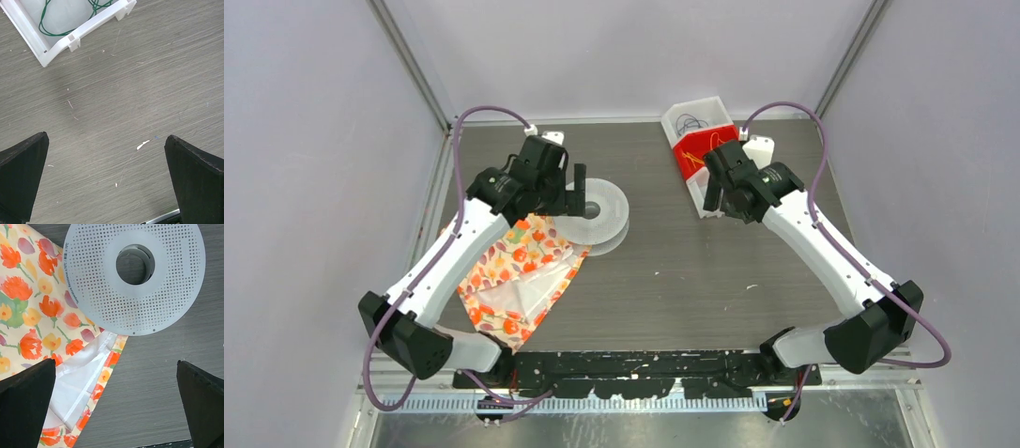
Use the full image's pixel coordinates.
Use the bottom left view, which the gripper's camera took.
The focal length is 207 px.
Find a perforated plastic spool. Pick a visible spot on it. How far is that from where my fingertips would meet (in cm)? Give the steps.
Where the fingertips would meet: pixel (115, 364), depth: about 14.9 cm
Perforated plastic spool: pixel (165, 295), depth: about 29.4 cm
Ahead = object depth - fingertip depth = 29.4 - 14.9 = 14.5 cm
Right of the fingertips: about 6.9 cm
Down from the fingertips: about -8.1 cm
Total distance = sqrt(ahead^2 + right^2 + down^2) = sqrt(14.5^2 + 6.9^2 + (-8.1)^2) = 18.0 cm
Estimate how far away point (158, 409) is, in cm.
40.1
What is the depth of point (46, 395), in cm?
13.1
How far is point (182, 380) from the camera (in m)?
0.137
